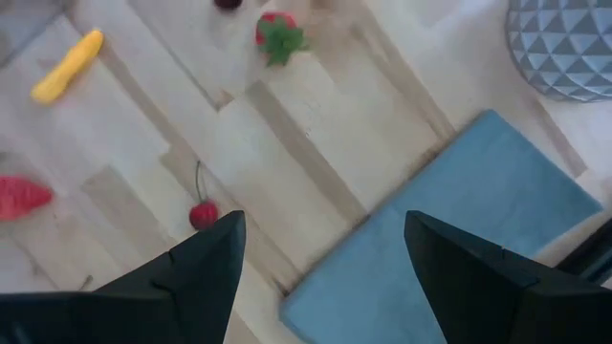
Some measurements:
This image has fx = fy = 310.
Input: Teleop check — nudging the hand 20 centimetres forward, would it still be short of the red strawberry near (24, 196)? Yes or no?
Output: no
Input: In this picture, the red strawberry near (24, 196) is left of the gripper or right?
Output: Left!
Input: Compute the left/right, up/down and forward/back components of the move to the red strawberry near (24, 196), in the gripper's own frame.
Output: Left 20.4 centimetres / down 3.6 centimetres / forward 9.7 centimetres
